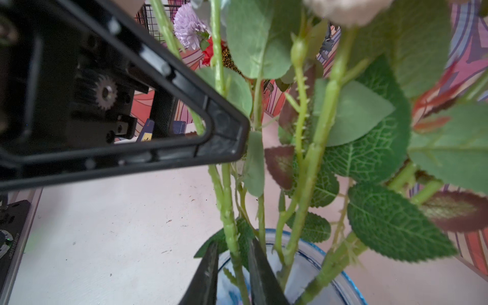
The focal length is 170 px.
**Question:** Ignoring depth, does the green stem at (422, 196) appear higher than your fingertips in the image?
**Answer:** yes

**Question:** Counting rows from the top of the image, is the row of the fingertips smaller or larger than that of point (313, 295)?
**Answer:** smaller

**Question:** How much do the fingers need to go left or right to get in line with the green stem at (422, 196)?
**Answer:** 3.1 inches to the right

